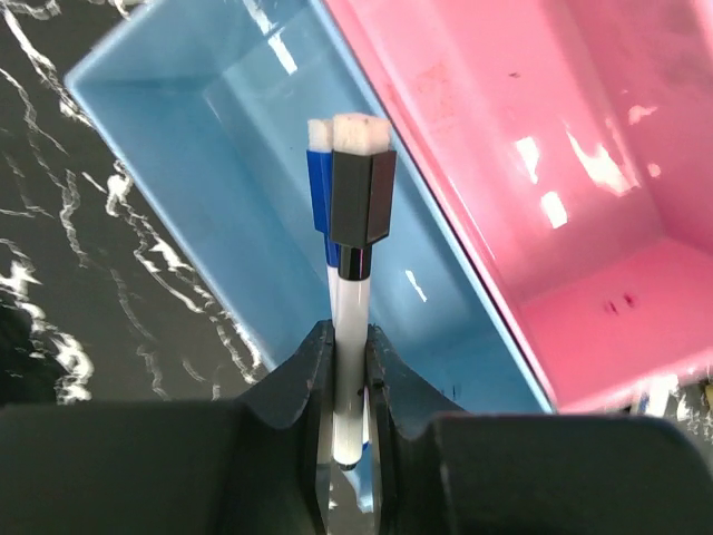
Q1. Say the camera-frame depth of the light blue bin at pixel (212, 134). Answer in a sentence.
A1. Along the camera's viewing axis, the light blue bin at pixel (212, 134) is 17.6 centimetres out.

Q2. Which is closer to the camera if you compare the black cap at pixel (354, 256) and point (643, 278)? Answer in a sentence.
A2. Comparing the black cap at pixel (354, 256) and point (643, 278), the smaller distance from the camera belongs to the black cap at pixel (354, 256).

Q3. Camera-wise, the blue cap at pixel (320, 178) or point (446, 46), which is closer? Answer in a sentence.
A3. Depth-wise, of the blue cap at pixel (320, 178) and point (446, 46), the nearer is the blue cap at pixel (320, 178).

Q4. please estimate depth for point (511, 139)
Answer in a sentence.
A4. The picture puts point (511, 139) at a depth of 17.5 centimetres.

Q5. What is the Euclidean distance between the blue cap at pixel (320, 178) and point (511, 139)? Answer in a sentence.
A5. The direct distance between the blue cap at pixel (320, 178) and point (511, 139) works out to 10.6 centimetres.

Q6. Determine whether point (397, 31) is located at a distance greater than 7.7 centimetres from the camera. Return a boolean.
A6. true

